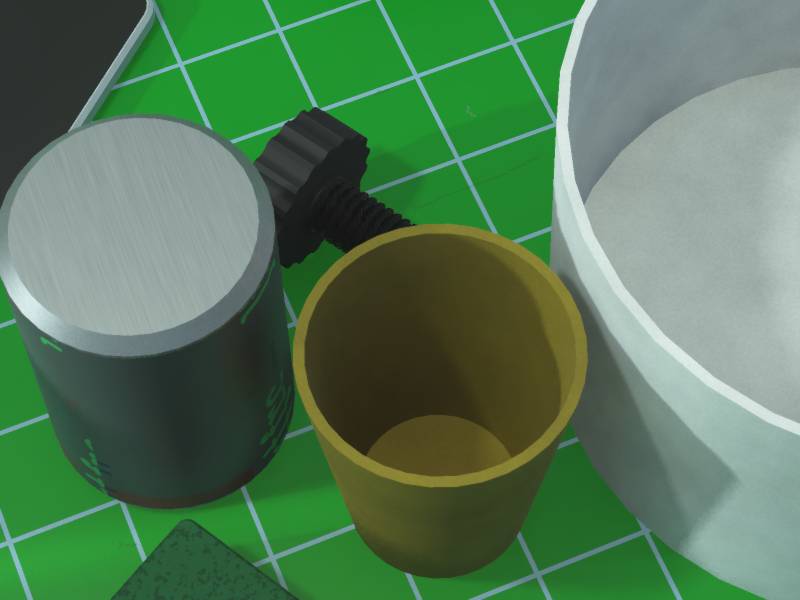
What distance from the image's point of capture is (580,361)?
1.928 feet

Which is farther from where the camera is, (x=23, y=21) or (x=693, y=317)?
(x=23, y=21)

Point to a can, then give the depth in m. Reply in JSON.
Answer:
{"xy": [151, 307], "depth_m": 0.579}

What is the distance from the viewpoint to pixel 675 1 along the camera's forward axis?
67.5 cm

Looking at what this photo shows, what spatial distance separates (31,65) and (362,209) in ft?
0.43

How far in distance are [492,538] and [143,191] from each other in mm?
139

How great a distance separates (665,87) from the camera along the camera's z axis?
71.5 cm

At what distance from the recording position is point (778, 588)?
645 millimetres

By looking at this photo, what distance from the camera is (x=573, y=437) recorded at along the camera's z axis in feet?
2.23

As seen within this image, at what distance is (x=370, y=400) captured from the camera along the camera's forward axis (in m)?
0.66

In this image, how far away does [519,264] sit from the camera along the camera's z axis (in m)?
0.60

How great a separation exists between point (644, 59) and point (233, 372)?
0.564ft

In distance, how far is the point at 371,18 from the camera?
29.69 inches

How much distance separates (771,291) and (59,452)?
0.738 ft

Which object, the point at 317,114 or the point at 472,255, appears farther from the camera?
the point at 317,114

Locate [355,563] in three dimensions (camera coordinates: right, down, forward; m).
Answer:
(-0.013, 0.078, 0.663)

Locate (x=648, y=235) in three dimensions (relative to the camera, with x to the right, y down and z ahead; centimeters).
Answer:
(7.8, -2.0, 70.9)
